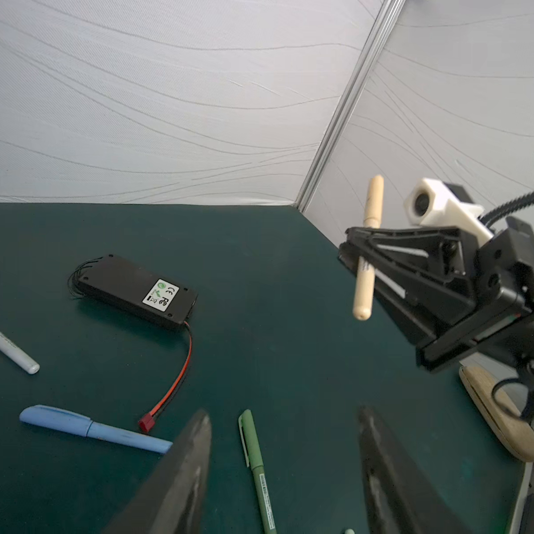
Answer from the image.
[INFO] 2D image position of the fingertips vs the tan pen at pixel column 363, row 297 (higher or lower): lower
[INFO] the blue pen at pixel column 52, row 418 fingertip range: 29.1 centimetres
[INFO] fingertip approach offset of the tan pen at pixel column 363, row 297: 9.0 centimetres
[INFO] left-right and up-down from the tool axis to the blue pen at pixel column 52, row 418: left 20.9 centimetres, then down 16.0 centimetres
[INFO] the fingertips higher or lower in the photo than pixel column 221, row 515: higher
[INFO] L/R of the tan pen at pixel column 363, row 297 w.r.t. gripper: right
